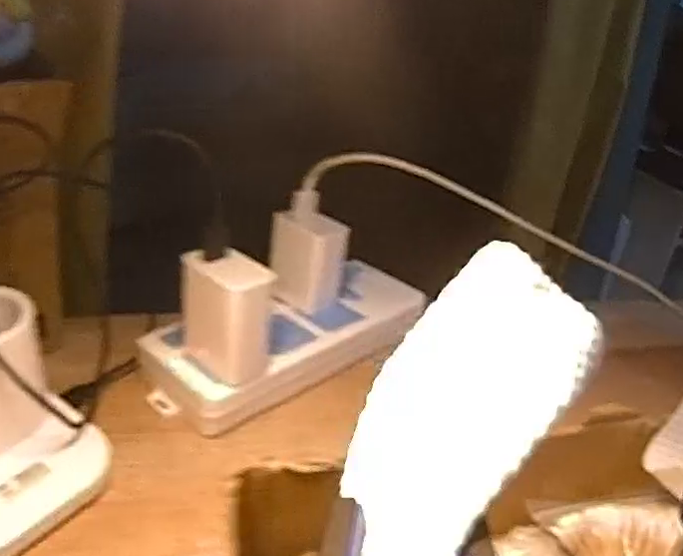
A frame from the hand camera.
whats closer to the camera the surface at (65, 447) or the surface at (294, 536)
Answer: surface at (294, 536)
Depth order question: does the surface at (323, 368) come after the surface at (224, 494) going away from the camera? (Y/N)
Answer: Y
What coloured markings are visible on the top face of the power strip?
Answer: Blue patches
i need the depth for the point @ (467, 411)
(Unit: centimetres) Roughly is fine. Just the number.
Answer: 11
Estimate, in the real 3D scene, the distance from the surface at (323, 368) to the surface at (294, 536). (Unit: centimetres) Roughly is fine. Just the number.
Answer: 15
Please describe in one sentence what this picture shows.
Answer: The picture shows a power strip with adapters and cables plugged into it on a wooden surface, with a brightly overexposed white object and some brown cardboard in the foreground.
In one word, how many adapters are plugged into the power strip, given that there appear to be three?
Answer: Two
